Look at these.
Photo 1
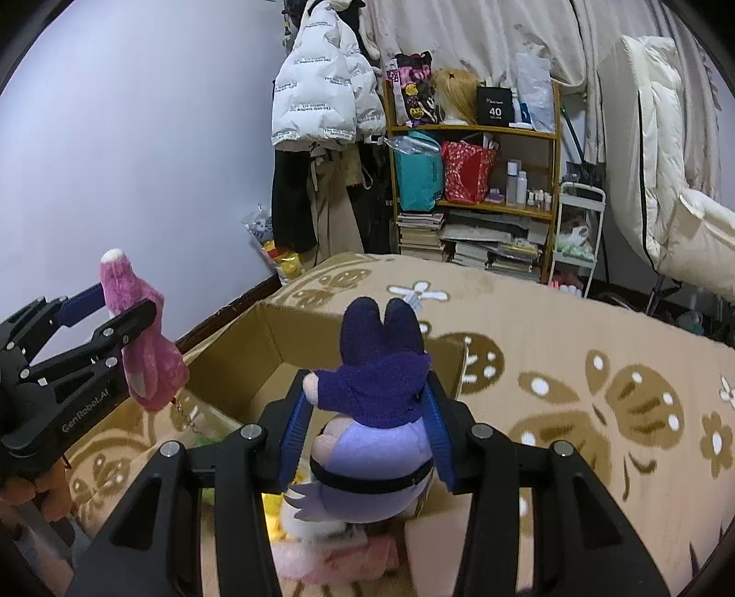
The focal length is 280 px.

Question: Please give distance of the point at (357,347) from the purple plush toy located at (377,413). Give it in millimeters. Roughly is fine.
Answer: It comes to 26mm.

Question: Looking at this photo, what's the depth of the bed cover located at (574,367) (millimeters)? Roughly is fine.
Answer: I'd say 317mm.

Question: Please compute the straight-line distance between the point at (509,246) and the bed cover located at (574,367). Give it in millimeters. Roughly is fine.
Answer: Around 876mm, point to point.

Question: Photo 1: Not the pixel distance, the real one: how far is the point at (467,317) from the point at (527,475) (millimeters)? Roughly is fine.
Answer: approx 393mm

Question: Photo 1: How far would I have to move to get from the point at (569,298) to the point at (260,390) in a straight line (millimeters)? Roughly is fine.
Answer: Around 572mm, point to point.

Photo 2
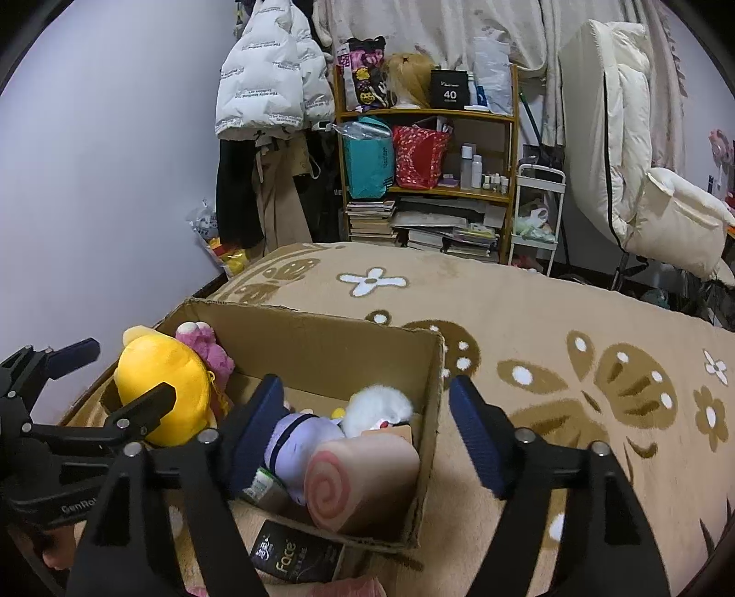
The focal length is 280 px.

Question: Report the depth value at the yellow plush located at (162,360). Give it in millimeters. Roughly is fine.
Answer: Depth: 166mm.

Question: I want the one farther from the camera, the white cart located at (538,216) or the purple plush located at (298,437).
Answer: The white cart is the farther one.

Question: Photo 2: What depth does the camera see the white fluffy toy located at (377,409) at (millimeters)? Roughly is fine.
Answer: Its depth is about 216mm.

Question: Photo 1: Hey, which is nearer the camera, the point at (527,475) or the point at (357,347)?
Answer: The closer one is the point at (527,475).

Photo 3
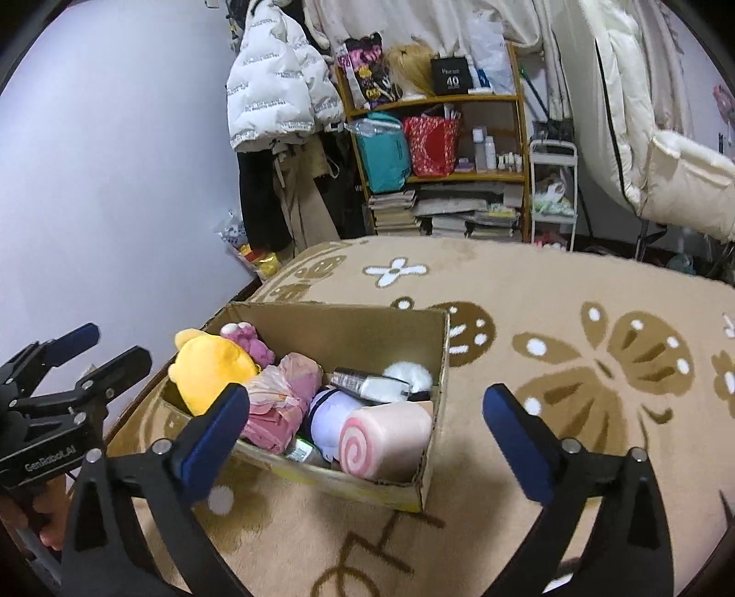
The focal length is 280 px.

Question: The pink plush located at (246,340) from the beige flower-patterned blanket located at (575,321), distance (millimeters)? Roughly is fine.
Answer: Close to 411mm.

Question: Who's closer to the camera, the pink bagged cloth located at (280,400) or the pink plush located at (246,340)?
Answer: Going with the pink bagged cloth.

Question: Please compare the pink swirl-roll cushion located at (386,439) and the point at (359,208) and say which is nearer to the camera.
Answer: It's the pink swirl-roll cushion located at (386,439).

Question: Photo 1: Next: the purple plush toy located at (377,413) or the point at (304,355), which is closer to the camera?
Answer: Going with the purple plush toy located at (377,413).

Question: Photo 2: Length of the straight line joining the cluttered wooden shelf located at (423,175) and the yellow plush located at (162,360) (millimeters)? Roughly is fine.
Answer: I get 1061mm.

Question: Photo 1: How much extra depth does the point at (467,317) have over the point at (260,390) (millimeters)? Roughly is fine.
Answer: It's 87mm deeper.

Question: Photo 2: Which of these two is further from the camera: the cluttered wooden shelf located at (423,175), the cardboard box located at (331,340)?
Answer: The more distant is the cluttered wooden shelf.

